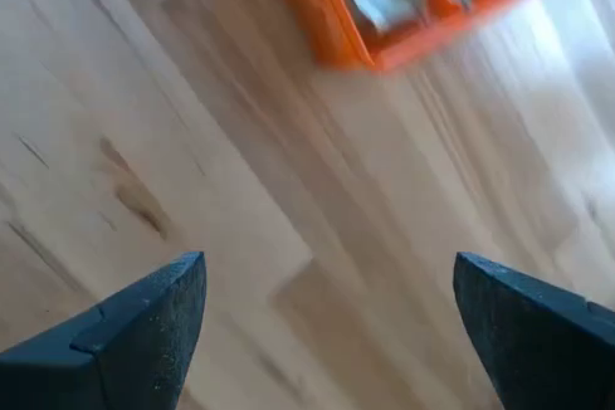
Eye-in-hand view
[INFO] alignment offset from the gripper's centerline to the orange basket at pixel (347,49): right: 0.01 m, up: 0.05 m
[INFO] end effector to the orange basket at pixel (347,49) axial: 0.09 m
